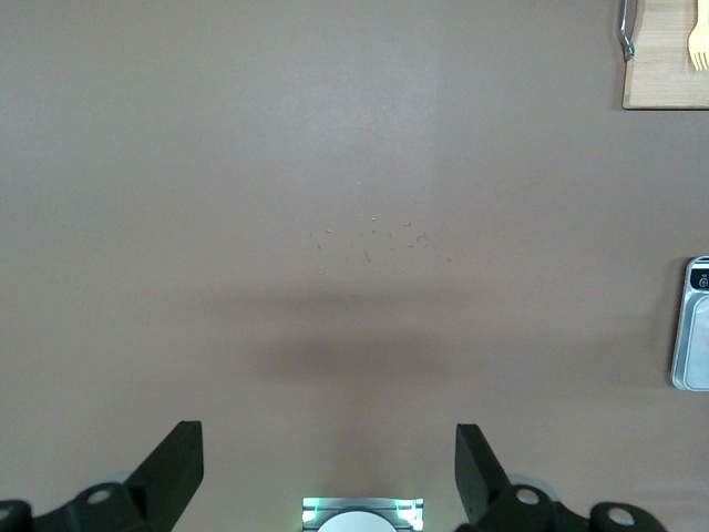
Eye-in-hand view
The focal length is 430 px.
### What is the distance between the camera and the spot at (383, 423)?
66.7 centimeters

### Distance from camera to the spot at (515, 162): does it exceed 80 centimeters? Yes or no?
No

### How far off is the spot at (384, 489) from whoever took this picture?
69.1 centimeters

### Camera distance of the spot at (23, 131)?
57.1 centimeters

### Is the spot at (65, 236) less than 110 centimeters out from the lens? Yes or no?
Yes

